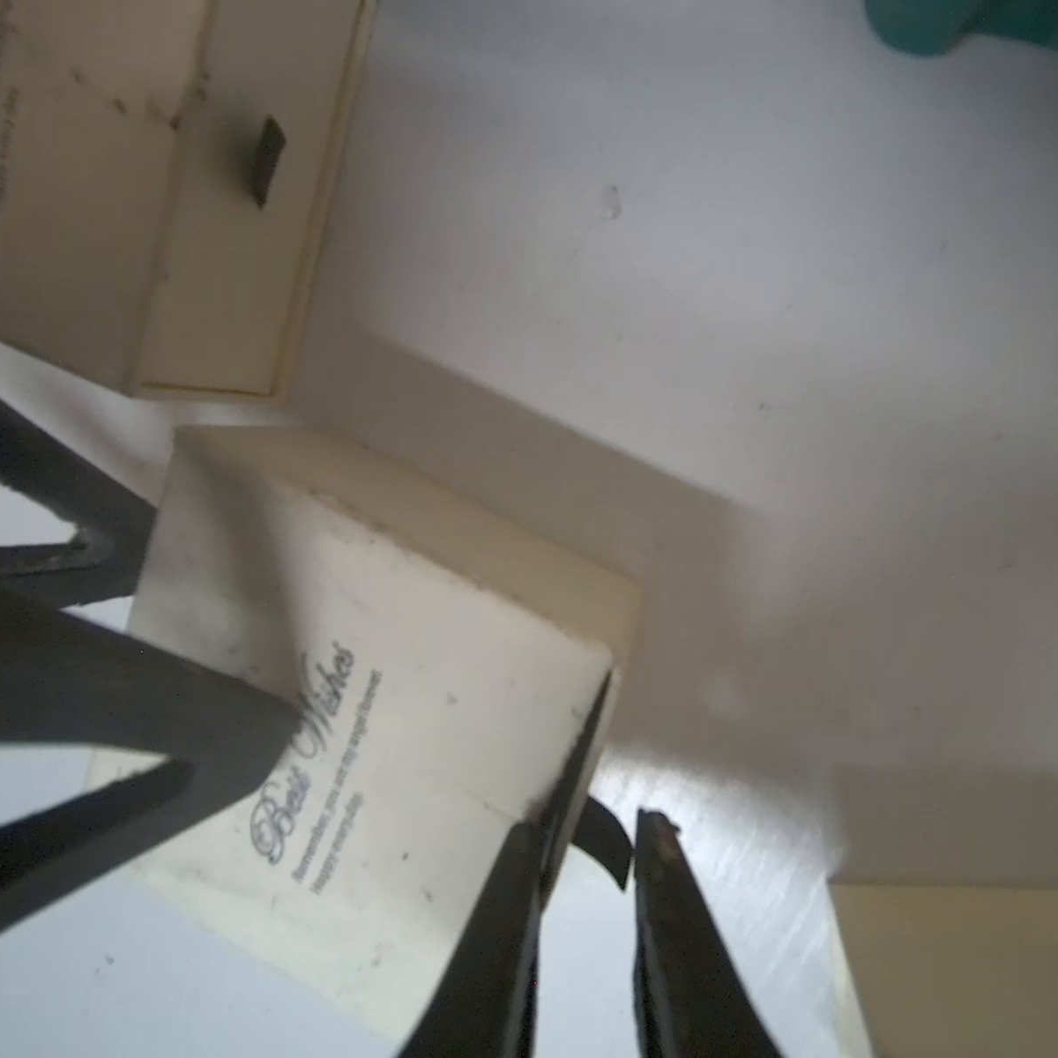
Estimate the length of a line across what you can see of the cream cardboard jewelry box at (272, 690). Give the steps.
Real size ≈ 7.2 cm
Endpoints: (130, 620), (525, 817)
Size in pixels = √((525 - 130)² + (817 - 620)²) = 441 px
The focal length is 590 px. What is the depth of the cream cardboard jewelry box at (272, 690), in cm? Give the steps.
Depth = focal length × real size / size in pixels = 590 × 7.2 / 441 = 9.6 cm
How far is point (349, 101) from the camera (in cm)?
11.3
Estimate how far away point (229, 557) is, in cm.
9.4
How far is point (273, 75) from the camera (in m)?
0.099
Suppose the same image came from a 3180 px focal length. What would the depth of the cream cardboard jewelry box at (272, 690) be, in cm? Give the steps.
Depth = focal length × real size / size in pixels = 3180 × 7.2 / 441 = 51.9 cm
